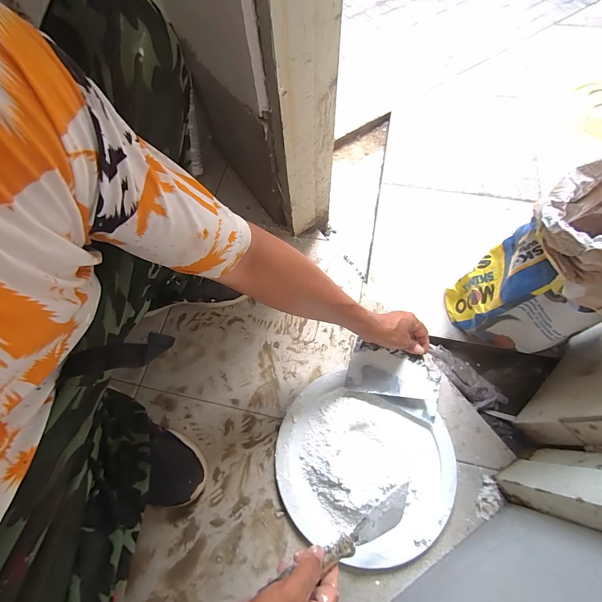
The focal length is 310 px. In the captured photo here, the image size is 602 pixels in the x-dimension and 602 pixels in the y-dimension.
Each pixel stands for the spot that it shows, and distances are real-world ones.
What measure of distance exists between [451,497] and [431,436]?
9.3cm

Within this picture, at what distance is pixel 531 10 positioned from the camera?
1252 mm

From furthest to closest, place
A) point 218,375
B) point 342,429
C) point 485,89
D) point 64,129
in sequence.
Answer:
point 485,89 > point 218,375 > point 342,429 > point 64,129

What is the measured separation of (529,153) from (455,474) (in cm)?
90.4

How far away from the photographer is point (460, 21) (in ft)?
4.106

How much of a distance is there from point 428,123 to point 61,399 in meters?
1.239

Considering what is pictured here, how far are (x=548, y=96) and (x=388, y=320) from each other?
112.1 centimetres

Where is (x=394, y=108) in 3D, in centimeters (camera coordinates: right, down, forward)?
(34.0, -70.1, 113.1)

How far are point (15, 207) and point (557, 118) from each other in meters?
1.374

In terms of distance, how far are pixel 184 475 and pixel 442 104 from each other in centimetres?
133.0

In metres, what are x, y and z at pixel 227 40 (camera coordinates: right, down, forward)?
(-0.110, -0.392, 0.468)

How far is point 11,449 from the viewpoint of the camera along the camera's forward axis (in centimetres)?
23.0

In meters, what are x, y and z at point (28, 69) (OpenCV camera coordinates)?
(-0.139, -0.118, 0.158)

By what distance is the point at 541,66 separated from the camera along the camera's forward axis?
109.0 cm

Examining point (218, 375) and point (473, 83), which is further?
point (473, 83)

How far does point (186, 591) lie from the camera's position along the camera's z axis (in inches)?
19.73

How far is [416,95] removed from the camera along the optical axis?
1.141 meters

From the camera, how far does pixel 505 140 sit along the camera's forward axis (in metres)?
0.934

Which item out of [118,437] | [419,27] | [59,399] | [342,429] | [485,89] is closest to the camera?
[59,399]

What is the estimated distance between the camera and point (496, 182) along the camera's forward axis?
33.87 inches

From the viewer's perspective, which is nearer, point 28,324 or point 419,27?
point 28,324

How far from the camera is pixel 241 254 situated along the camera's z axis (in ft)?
1.117

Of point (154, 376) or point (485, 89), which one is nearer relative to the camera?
point (154, 376)
